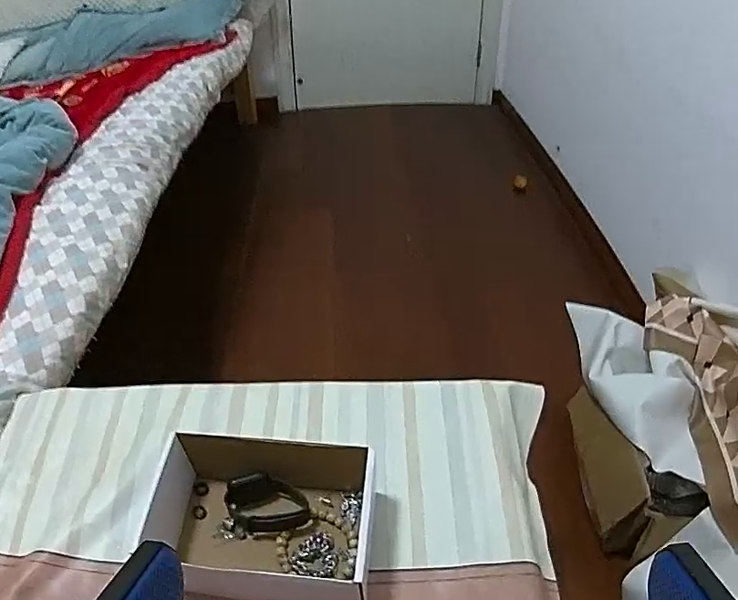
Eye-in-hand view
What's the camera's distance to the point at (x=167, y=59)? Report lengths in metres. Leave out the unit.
1.501
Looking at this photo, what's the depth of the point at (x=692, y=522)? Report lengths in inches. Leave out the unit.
26.8
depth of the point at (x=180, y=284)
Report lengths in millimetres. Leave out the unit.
1472
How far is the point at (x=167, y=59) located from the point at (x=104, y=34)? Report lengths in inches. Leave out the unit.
19.5
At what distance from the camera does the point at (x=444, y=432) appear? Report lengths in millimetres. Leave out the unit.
539
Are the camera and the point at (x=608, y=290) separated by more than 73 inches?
No.
